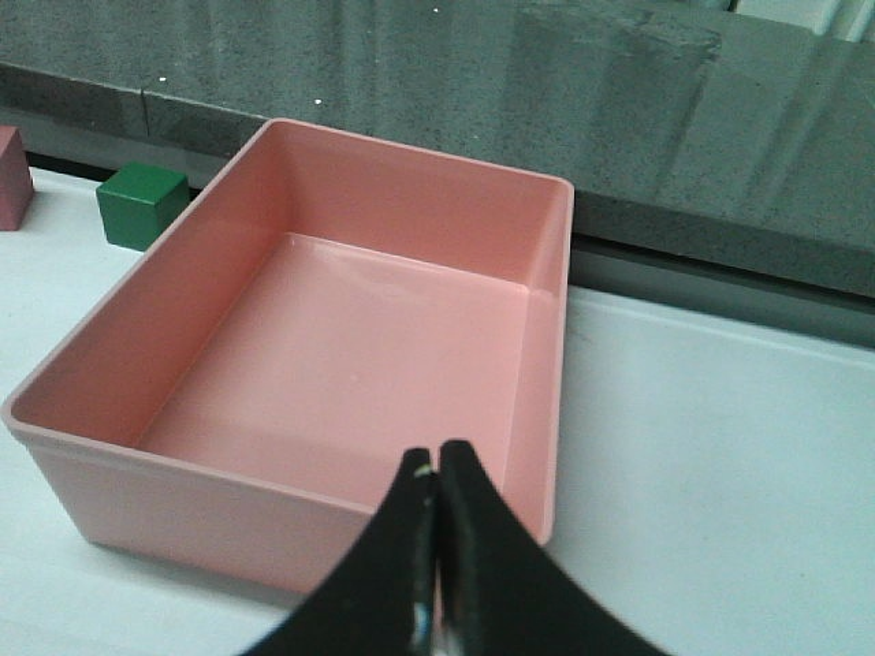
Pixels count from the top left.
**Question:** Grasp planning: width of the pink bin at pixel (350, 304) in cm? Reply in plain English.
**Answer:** Something like 23.8 centimeters.

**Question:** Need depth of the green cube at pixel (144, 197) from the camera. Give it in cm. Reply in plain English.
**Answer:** Maybe 51.0 centimeters.

